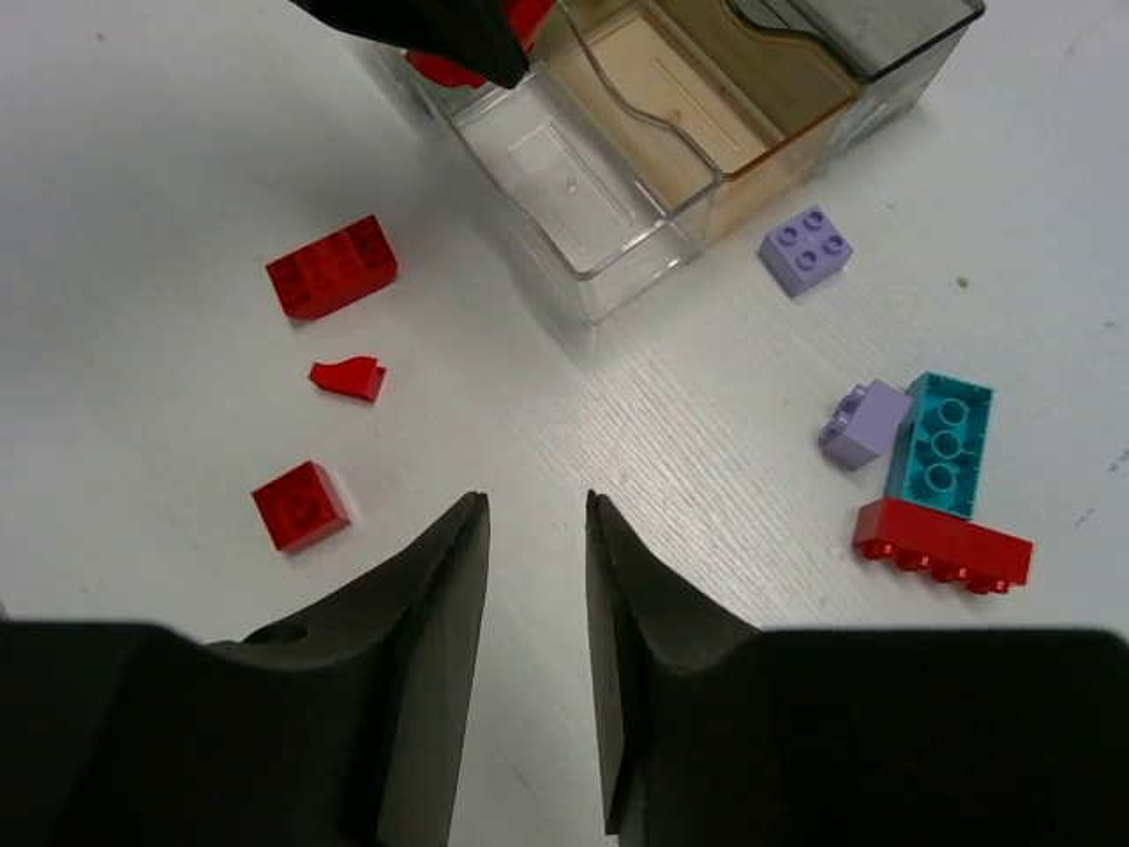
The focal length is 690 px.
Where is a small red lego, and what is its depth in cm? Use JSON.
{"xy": [300, 503], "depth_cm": 32.5}
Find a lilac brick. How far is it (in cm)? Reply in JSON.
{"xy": [805, 251], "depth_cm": 33.9}
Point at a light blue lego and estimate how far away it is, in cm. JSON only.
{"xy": [939, 449], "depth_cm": 32.2}
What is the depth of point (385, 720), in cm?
6.7
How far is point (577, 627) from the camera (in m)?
0.322
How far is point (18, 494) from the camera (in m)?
0.354
